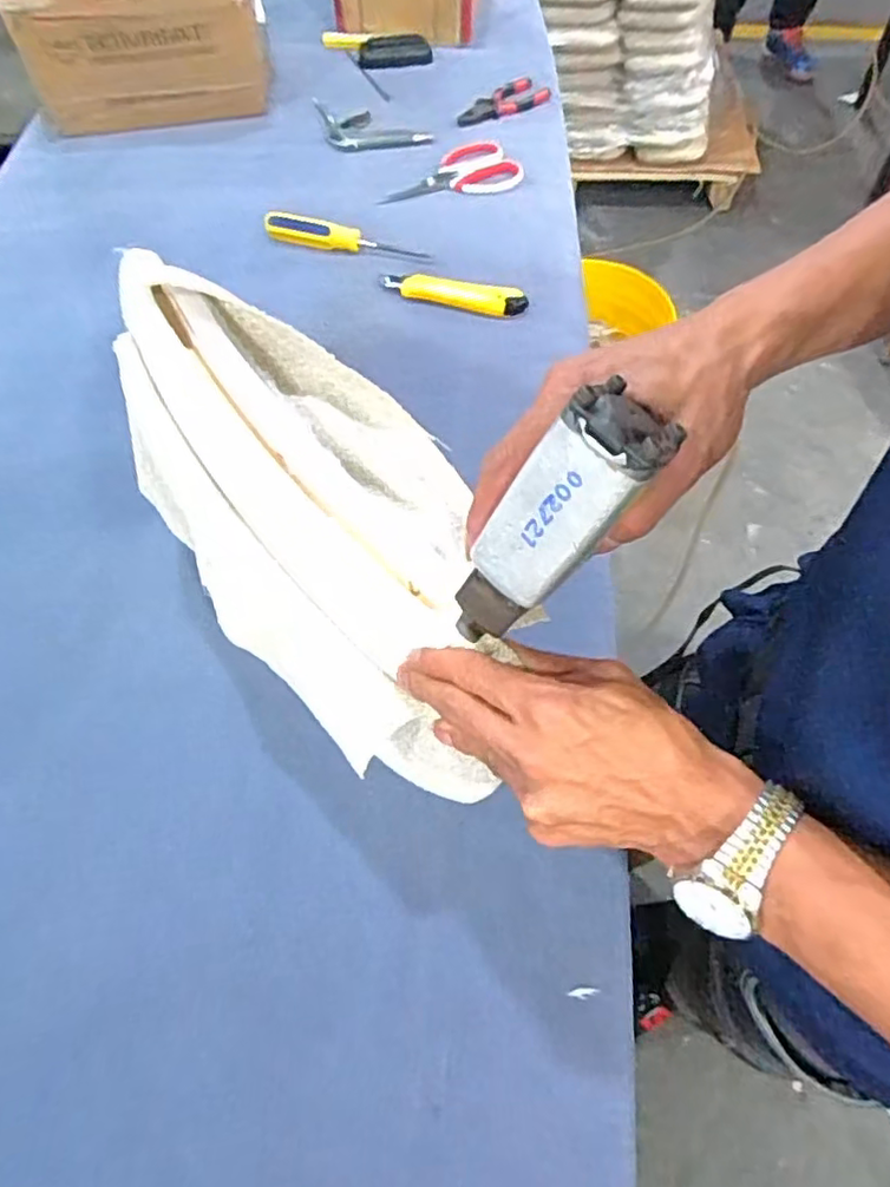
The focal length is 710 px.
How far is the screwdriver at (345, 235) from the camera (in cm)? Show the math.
Edge pixels: (264, 223), (429, 256)
Real span across the view ≈ 19.8 cm
Span in pixels = √((429 - 264)² + (256 - 223)²) = 168 px
Distance = focal length × real span / span in pixels = 710 × 19.8 / 168 = 83.7 cm
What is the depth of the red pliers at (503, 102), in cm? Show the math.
Edge pixels: (456, 123), (550, 89)
Real span across the view ≈ 14.3 cm
Span in pixels = √((550 - 456)² + (123 - 89)²) = 100 px
Distance = focal length × real span / span in pixels = 710 × 14.3 / 100 = 101.5 cm
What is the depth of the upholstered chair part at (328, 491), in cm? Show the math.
Edge pixels: (121, 253), (490, 794)
Real span across the view ≈ 40.9 cm
Span in pixels = √((490 - 121)² + (794 - 253)²) = 655 px
Distance = focal length × real span / span in pixels = 710 × 40.9 / 655 = 44.3 cm
